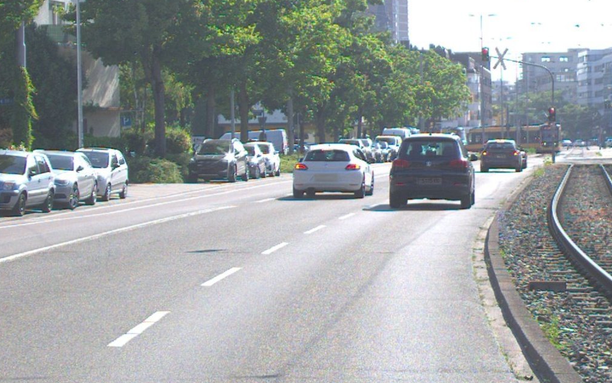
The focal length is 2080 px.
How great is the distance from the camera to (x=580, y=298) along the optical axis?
761 inches

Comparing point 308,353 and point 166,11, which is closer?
point 308,353

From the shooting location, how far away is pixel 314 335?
51.4ft

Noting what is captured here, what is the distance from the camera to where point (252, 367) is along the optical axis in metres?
13.4

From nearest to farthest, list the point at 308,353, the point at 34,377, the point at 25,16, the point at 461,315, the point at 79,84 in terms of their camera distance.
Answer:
the point at 34,377, the point at 308,353, the point at 461,315, the point at 25,16, the point at 79,84

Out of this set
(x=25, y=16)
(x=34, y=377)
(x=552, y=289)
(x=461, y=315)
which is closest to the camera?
(x=34, y=377)

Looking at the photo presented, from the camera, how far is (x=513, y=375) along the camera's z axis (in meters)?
13.2

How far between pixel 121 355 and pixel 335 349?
1.51 meters

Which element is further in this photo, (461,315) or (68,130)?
(68,130)

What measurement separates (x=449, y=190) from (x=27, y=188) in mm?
11141

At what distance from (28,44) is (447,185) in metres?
35.3

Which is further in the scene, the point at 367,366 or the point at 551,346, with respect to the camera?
the point at 551,346

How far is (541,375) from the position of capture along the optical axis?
43.9 ft

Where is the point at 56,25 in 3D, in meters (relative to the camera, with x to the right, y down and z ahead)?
(-9.47, -6.25, 78.96)

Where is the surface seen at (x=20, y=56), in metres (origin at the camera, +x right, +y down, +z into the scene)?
(-10.56, -4.96, 76.96)

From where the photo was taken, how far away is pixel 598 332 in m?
16.0

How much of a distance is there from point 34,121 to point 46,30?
10.6 metres

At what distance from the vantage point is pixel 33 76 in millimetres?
77182

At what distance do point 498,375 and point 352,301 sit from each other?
579 centimetres

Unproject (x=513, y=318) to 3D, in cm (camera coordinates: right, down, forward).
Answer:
(174, 106, 1744)

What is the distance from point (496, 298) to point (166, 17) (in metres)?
60.9

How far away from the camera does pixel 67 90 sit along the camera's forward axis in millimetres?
77227

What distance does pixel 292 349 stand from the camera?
1469cm
